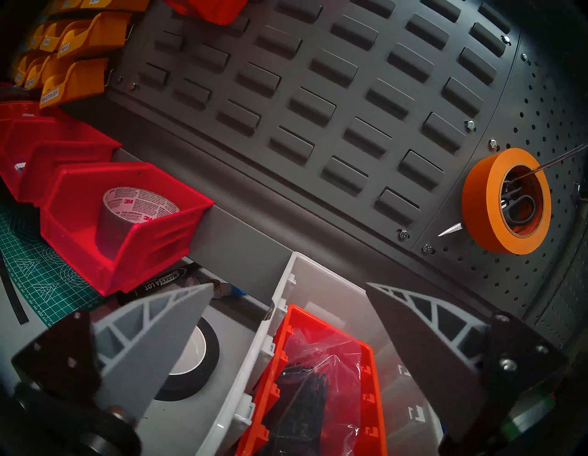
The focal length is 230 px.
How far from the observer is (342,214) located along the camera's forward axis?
281 millimetres

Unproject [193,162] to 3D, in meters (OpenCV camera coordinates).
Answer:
(-0.131, -0.087, 0.296)

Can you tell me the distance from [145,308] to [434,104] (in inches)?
12.76

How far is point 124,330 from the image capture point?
0.209 ft

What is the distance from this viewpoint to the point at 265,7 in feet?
0.770

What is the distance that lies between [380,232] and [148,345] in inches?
10.59

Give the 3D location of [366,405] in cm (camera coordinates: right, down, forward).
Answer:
(6.5, 15.3, 16.8)

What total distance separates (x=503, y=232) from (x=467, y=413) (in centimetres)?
23.5

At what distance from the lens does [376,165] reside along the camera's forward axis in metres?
0.261

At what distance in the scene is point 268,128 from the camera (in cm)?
26.9

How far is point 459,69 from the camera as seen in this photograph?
0.722ft

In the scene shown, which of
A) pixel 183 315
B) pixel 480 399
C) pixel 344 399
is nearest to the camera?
pixel 480 399

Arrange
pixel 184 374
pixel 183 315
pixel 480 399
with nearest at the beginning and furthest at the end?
pixel 480 399 < pixel 183 315 < pixel 184 374

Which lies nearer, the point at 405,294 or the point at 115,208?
the point at 405,294

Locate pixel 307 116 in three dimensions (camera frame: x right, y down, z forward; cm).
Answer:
(2.1, -13.0, 26.0)

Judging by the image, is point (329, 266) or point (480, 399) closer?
point (480, 399)

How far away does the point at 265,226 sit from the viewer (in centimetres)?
30.1

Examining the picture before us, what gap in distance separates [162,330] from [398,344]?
0.283 ft

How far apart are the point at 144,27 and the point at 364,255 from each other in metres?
0.462

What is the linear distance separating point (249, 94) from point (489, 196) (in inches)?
11.54

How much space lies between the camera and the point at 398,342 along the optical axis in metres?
0.081

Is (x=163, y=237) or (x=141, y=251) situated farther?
(x=163, y=237)

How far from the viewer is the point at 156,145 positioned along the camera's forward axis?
298 millimetres
